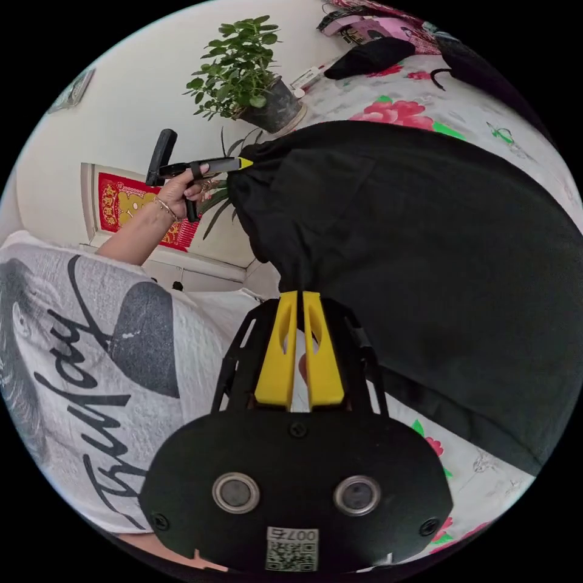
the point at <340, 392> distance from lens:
2.4 in
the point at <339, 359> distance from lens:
2.9 in
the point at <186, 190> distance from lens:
9.6 in
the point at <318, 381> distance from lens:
2.6 in
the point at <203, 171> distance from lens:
9.1 in
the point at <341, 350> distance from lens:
3.1 in
